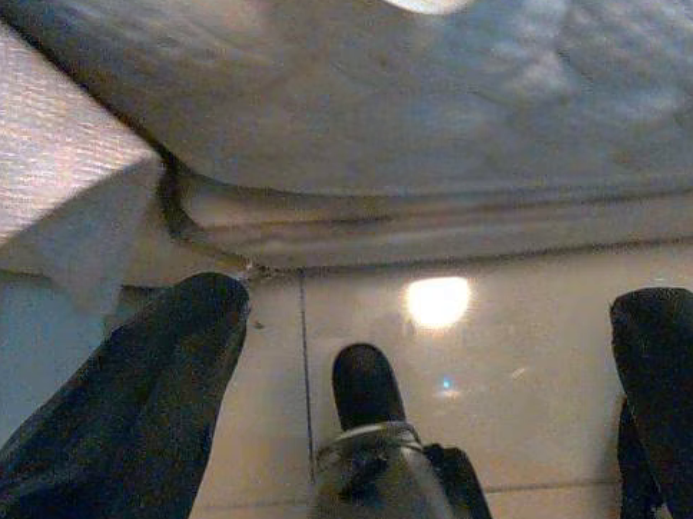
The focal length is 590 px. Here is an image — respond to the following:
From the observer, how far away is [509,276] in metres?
0.631

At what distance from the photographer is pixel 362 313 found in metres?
0.637

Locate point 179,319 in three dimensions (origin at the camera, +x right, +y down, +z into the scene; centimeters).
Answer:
(-2.4, 0.9, 8.5)

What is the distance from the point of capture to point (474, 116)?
222 mm

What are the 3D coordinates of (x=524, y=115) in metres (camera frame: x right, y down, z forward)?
(0.069, -0.056, 0.222)

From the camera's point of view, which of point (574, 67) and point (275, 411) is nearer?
point (574, 67)

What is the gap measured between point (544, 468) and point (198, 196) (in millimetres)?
475

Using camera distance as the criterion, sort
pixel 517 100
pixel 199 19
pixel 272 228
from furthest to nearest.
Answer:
pixel 272 228 → pixel 517 100 → pixel 199 19

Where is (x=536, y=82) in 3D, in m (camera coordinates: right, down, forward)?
(0.064, -0.060, 0.195)

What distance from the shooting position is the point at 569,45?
0.558 feet

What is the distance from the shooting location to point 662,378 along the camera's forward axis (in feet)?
0.275

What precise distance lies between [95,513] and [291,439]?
23.37 inches

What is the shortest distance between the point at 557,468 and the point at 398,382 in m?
0.194

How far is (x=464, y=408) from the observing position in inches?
24.60

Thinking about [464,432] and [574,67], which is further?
[464,432]

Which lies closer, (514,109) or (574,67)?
(574,67)

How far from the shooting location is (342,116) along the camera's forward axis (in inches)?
8.87

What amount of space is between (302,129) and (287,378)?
43.8 centimetres

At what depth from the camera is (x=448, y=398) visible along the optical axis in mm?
626

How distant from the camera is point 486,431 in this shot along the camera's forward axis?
2.043 feet

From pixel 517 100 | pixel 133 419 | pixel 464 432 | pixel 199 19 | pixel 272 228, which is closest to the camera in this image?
pixel 133 419

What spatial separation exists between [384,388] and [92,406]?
22.75 inches

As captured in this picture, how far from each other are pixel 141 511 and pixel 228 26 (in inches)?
5.28
